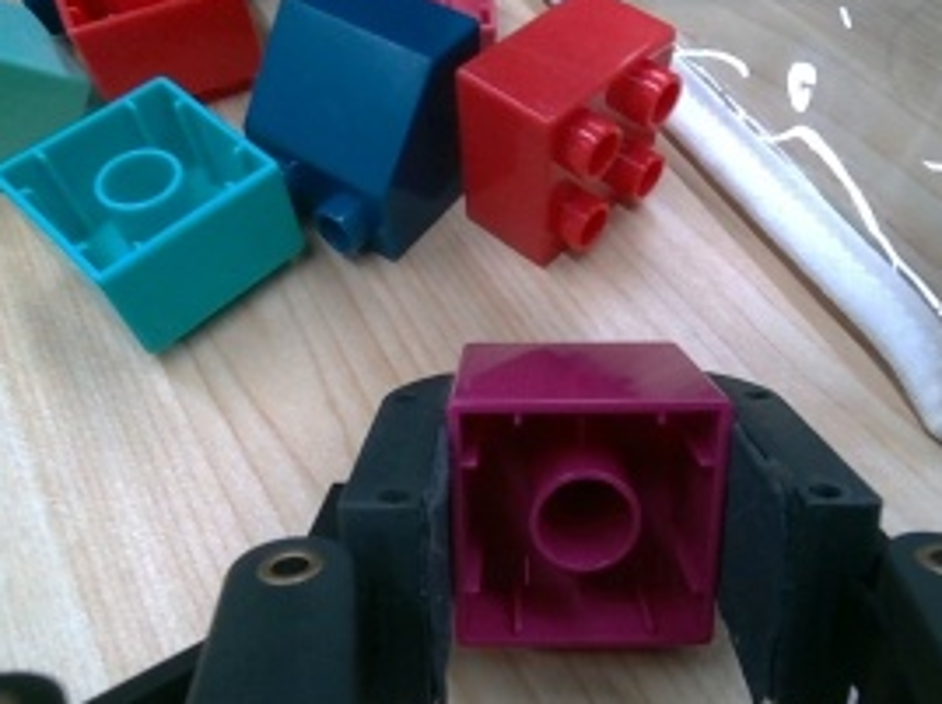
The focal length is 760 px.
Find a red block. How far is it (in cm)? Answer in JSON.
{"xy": [569, 92], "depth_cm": 11.2}
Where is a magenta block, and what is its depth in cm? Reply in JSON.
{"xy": [590, 425], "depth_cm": 8.4}
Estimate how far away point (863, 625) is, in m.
0.068
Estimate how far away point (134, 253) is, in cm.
10.7
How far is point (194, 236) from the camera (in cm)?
11.2
